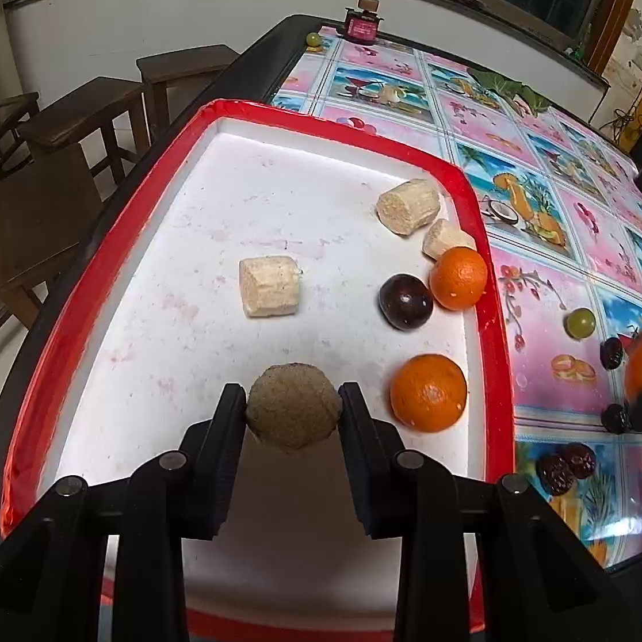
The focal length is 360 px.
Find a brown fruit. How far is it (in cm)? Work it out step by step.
Location: (294, 412)
Endpoints: (249, 425), (334, 386)
Span in the image = √((334 - 249)² + (425 - 386)²) = 94 px
True span ≈ 3.0 cm
Distance from the camera = focal length · true span / span in the image = 360 · 3.0 / 94 = 11.5 cm
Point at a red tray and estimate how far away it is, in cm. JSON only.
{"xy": [491, 296], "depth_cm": 18.1}
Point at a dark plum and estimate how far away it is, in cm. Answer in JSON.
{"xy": [404, 302], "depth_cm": 17.1}
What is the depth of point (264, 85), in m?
0.342
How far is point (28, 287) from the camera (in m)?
0.536
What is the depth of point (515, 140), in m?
0.369
